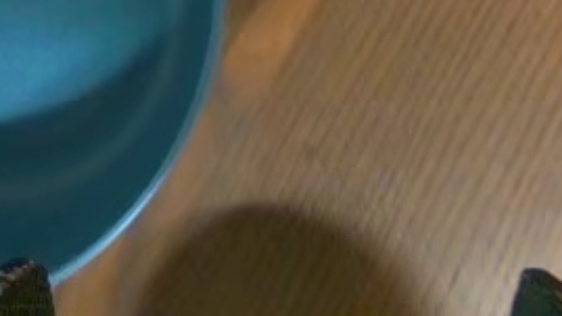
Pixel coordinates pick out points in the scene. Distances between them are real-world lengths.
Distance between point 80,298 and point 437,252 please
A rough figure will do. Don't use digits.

twelve centimetres

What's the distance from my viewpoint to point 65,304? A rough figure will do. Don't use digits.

twenty-four centimetres

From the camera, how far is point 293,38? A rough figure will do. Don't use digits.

twenty-two centimetres

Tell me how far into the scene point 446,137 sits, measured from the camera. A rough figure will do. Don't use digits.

twenty-two centimetres

